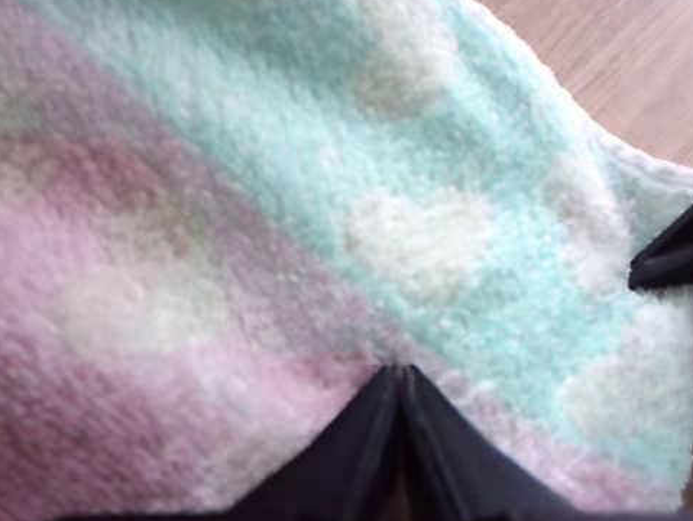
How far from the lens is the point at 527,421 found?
143 mm

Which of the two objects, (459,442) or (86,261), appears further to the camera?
(86,261)

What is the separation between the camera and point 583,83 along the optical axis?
17.9 cm

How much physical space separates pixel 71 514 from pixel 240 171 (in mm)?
68

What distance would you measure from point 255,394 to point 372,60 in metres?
0.078

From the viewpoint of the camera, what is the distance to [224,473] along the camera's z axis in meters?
0.121

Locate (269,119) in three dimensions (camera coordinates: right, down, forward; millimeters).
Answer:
(-16, -30, 140)

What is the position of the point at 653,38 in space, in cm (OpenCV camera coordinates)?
(9.3, -6.7, 19.3)

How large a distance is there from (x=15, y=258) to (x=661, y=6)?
0.630ft

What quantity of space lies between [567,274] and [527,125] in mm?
38

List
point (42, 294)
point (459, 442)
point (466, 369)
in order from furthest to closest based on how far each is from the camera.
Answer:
point (466, 369) → point (42, 294) → point (459, 442)

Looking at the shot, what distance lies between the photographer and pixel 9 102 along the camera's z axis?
130 millimetres

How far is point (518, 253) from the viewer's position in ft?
0.497

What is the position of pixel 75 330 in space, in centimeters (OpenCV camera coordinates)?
(-4.8, 1.2, 12.0)

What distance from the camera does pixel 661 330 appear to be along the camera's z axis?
0.515ft

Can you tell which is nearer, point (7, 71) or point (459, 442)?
point (459, 442)

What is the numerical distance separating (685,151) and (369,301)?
0.114 m

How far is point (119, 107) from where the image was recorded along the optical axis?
13.3cm

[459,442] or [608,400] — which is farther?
[608,400]

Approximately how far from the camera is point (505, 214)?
0.153m

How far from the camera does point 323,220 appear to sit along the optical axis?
0.447ft

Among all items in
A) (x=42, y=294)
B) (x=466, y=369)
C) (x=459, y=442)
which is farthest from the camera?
(x=466, y=369)

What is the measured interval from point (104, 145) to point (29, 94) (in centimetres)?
1.7
